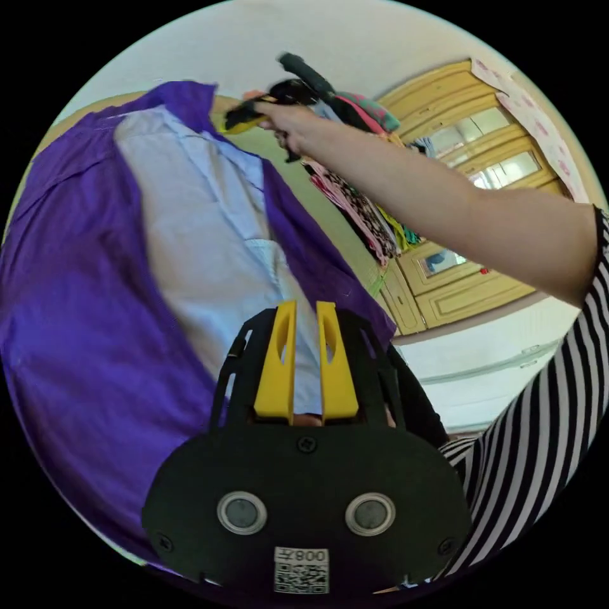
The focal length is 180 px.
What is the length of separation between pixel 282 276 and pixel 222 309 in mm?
108

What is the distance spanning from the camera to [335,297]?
0.344 m

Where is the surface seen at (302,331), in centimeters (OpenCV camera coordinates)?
(-0.9, 3.2, 27.5)

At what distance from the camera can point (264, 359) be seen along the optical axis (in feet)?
0.268

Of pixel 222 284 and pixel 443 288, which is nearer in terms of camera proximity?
pixel 222 284

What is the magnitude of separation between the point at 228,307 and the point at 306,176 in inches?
21.73

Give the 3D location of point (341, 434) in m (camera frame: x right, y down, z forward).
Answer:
(0.011, 0.040, 0.049)

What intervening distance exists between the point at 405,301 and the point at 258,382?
1.812 metres

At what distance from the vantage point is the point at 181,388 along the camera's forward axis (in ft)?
0.492

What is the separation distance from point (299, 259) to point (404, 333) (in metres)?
1.818

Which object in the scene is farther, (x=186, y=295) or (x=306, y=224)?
(x=306, y=224)

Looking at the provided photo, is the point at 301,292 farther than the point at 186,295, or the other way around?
the point at 301,292

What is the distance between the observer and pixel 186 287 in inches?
7.45

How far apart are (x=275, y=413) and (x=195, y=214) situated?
0.297 m

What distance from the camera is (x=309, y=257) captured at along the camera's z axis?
33.7 centimetres

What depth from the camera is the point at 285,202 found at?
0.344 meters

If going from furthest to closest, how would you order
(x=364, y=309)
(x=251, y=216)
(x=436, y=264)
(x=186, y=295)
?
(x=436, y=264) > (x=364, y=309) > (x=251, y=216) > (x=186, y=295)

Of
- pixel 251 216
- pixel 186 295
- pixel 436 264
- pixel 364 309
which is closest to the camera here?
pixel 186 295

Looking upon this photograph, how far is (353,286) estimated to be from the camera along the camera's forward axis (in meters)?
0.382

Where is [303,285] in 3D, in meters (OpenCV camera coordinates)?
(-0.008, -0.043, 0.302)

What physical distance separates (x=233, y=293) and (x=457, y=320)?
2.029m

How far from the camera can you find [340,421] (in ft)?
0.201

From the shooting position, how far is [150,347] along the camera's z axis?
0.138 metres
